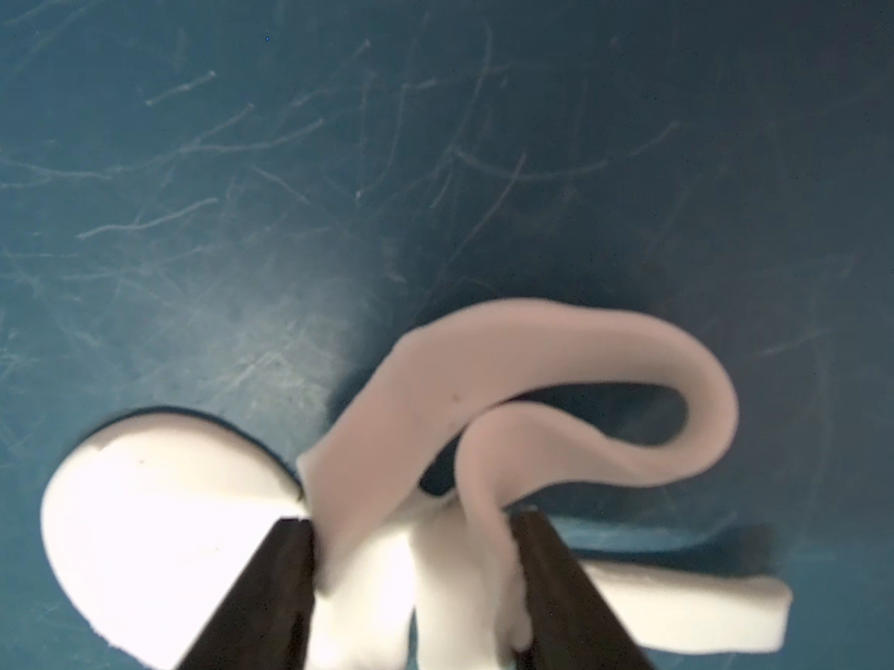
### What's the approach-axis offset to the dough near column 522, row 384 from the fingertips, in metres? Tell me briefly.
It's 0.011 m.

### Is the gripper lined up with the round white dumpling wrapper near column 147, row 528 to within 0.03 m?
No

### Where does the dough near column 522, row 384 sit, left or right, with respect to the gripper? Tell me briefly.
Right, no doubt.

### in the cam frame, jaws up or down toward the dough near column 522, row 384
Tell me briefly.
Head up to aim at the dough near column 522, row 384.

